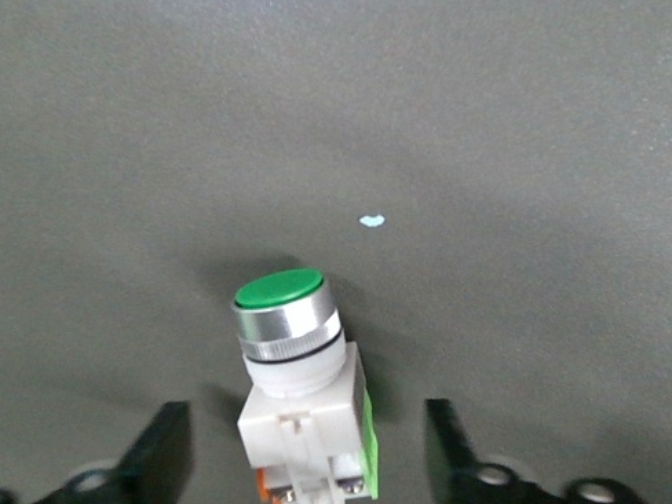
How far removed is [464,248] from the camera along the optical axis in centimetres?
15.6

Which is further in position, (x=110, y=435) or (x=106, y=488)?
(x=110, y=435)

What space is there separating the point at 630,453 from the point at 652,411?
0.02 meters

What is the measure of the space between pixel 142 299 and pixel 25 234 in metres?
0.04

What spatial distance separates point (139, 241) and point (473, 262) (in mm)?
101

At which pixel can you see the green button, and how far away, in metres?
(302, 394), 0.139 metres

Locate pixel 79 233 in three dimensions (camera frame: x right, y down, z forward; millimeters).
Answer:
(-79, -6, 164)

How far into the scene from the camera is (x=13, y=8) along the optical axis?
146 millimetres

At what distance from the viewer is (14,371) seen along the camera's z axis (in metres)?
0.18

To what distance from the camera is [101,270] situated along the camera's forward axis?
0.17 m

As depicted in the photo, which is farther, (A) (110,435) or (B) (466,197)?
(A) (110,435)

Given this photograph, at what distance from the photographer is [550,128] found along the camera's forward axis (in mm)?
145

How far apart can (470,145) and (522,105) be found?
0.68 inches

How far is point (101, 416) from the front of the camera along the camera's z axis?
18.3cm

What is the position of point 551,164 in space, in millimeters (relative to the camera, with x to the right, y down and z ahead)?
(60, -25, 148)

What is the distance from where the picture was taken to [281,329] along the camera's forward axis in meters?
0.14

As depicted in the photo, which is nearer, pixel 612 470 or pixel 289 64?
pixel 289 64

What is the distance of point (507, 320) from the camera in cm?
16.2
